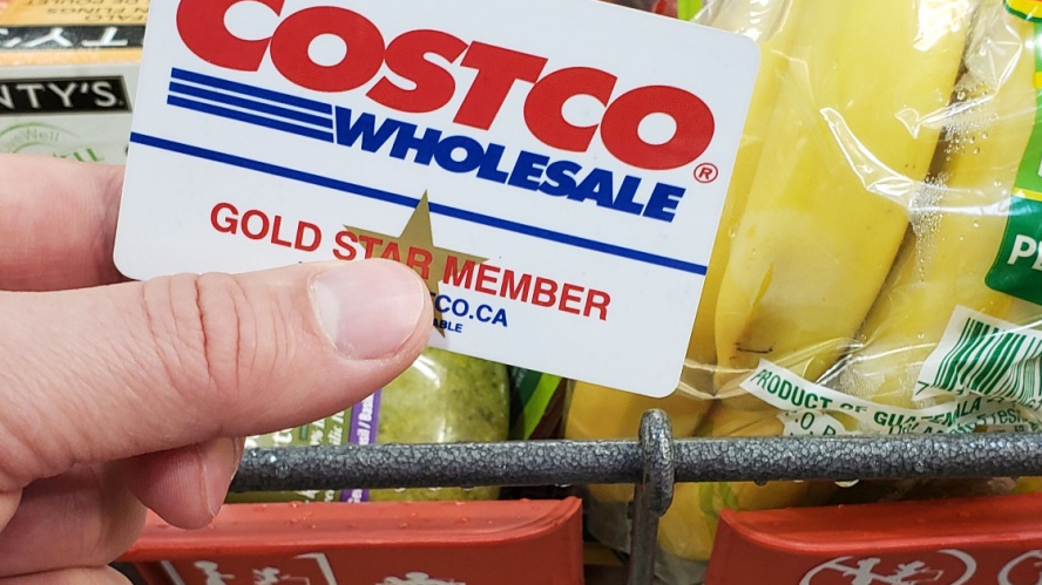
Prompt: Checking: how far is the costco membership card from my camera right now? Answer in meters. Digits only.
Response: 0.185

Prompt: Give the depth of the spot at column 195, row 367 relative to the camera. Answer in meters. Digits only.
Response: 0.171

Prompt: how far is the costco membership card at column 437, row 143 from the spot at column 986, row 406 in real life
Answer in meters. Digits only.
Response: 0.112

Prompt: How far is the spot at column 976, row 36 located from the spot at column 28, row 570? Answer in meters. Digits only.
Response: 0.186

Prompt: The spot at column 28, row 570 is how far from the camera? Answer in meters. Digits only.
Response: 0.214

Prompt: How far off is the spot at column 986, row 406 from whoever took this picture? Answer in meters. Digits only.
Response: 0.233

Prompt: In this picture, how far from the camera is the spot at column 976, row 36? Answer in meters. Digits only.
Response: 0.230

